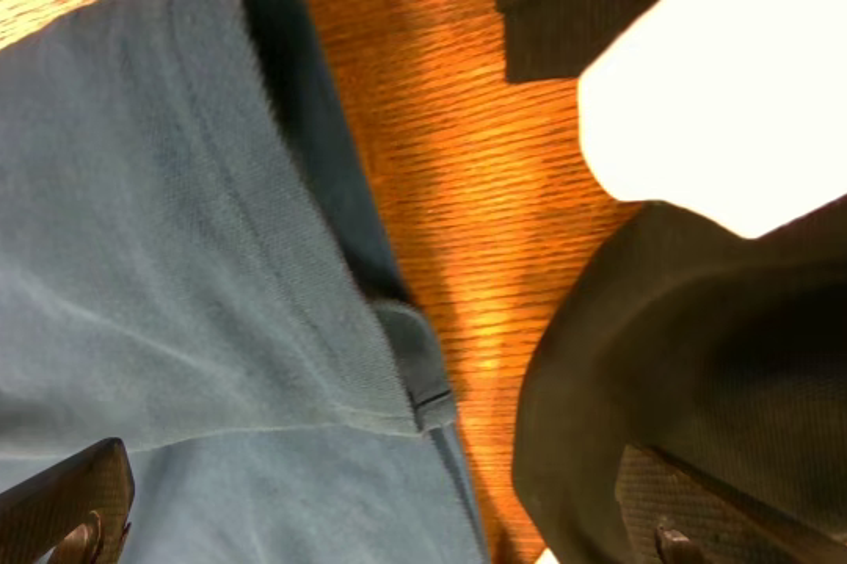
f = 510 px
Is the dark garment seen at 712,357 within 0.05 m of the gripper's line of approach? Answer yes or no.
no
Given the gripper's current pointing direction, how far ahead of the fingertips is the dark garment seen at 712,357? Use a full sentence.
Moving straight along its axis, the tool tip reaches the level of the dark garment seen at 712,357 after 0.9 in.
